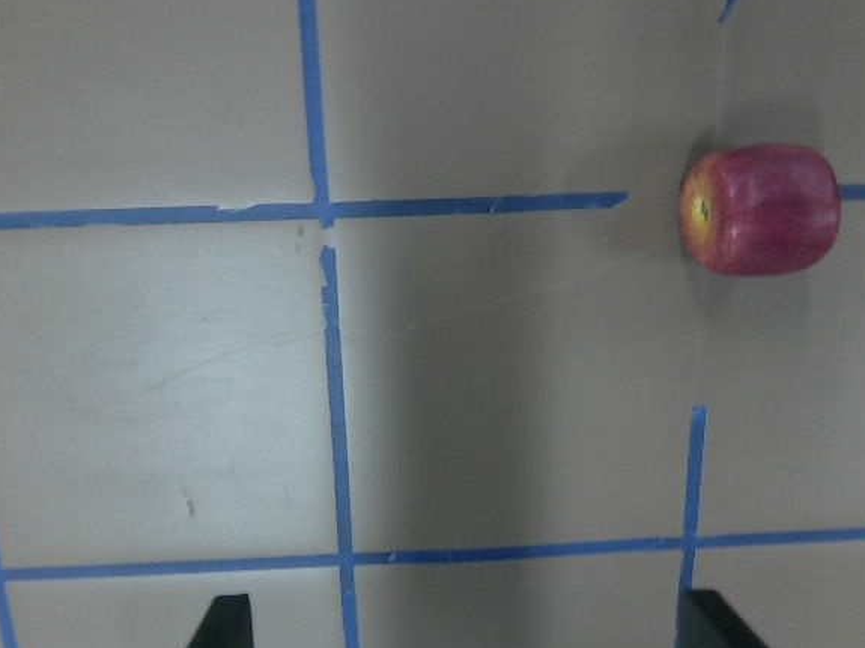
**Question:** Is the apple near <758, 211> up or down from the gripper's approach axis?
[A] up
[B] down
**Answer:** [A] up

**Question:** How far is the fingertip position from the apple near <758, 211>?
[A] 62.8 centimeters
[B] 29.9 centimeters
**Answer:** [B] 29.9 centimeters

